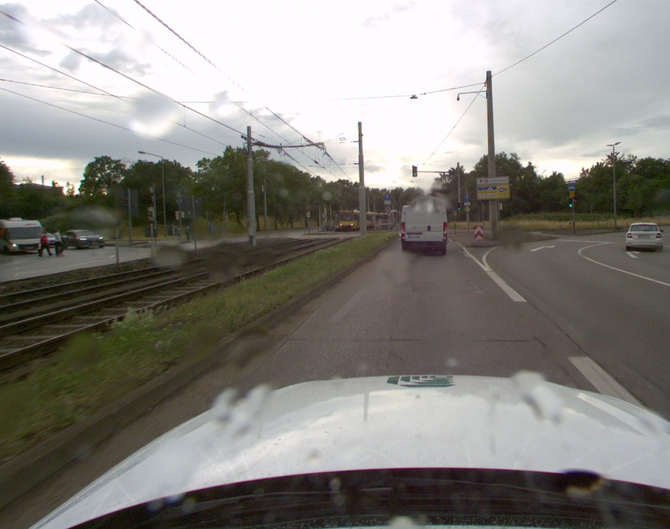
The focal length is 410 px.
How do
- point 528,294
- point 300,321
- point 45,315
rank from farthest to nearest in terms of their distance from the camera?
point 45,315
point 528,294
point 300,321

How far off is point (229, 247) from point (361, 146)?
456 inches

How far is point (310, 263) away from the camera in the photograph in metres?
12.4

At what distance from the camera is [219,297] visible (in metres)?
7.60

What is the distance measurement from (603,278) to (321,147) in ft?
76.4

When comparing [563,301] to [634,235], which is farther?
[634,235]

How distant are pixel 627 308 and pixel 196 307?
22.5 ft

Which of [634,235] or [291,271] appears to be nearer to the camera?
[291,271]

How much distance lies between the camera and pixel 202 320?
6.22 metres

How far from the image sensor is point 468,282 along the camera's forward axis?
9.30 m

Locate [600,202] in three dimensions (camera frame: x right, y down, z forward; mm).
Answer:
(39928, -8960, 54089)

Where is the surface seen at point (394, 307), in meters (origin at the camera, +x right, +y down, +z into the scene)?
(1.09, 0.74, 7.08)

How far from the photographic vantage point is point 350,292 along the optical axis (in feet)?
28.5

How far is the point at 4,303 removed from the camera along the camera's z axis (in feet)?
36.6

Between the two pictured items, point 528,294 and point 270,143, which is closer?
point 528,294

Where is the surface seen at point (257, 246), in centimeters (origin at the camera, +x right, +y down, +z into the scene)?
(-481, -123, 2844)

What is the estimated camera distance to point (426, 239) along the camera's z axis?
16630 millimetres

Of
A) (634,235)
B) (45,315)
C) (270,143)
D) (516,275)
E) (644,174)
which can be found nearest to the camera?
(45,315)

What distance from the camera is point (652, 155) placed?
6264 centimetres

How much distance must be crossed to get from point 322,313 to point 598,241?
78.9 feet

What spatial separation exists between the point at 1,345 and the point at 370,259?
10.3 meters

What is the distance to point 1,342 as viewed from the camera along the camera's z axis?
7175 millimetres

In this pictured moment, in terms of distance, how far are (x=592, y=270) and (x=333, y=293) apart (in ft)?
25.2
